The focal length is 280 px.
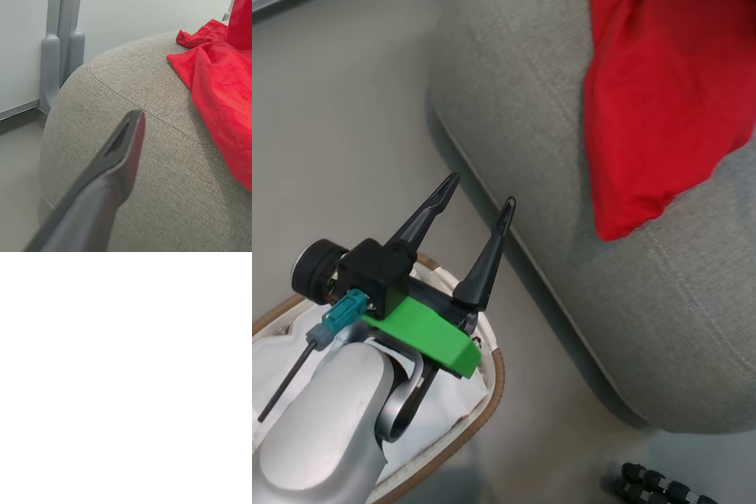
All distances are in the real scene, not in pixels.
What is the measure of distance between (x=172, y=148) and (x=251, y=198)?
3.62 inches

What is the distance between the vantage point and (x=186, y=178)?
0.279 m

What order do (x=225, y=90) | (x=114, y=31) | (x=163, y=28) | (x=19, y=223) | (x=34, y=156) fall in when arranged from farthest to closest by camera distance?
(x=163, y=28) → (x=114, y=31) → (x=34, y=156) → (x=19, y=223) → (x=225, y=90)

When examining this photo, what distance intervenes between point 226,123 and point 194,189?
0.077m

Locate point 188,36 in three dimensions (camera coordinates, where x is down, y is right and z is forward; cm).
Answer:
(-13.3, 9.1, 39.9)

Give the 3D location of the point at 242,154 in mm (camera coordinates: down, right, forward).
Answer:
(25, 99, 227)

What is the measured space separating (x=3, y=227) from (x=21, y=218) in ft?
0.099

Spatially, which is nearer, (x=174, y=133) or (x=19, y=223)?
(x=174, y=133)

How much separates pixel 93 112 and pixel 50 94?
14.95 inches

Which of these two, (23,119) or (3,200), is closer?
(3,200)

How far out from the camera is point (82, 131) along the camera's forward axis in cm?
35.0

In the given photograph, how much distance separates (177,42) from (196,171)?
0.218 metres

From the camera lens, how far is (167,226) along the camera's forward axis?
302 mm

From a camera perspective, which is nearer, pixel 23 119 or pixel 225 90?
pixel 225 90

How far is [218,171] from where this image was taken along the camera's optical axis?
266 millimetres

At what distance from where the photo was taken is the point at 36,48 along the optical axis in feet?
2.007

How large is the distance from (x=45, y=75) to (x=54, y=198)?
32.6 centimetres

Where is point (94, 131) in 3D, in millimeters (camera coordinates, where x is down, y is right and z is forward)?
(5, -33, 337)

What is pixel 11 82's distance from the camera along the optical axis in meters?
0.618

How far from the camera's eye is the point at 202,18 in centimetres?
113.2

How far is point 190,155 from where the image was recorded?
281 mm

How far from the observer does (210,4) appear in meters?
1.108

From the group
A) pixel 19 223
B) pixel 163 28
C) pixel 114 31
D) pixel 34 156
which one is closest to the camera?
pixel 19 223
